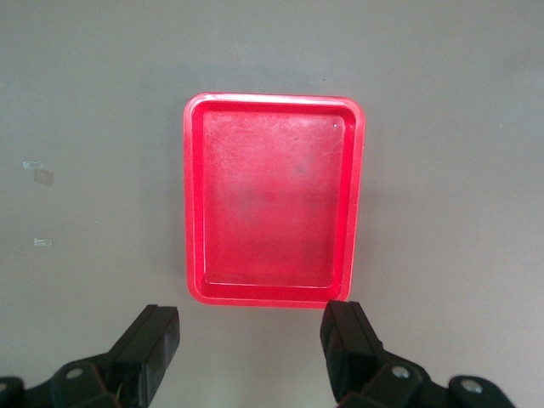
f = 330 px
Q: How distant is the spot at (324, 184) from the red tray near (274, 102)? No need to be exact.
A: 147 mm
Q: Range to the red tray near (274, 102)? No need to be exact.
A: 477 mm
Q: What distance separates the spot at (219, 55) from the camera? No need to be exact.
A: 486 mm
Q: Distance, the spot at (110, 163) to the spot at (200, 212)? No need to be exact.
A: 162 mm
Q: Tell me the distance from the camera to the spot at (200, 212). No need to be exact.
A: 529 mm
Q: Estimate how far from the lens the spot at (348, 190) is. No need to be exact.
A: 504 mm
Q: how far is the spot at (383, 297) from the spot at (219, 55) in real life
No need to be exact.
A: 471 mm
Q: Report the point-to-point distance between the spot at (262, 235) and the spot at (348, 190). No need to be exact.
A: 156 mm
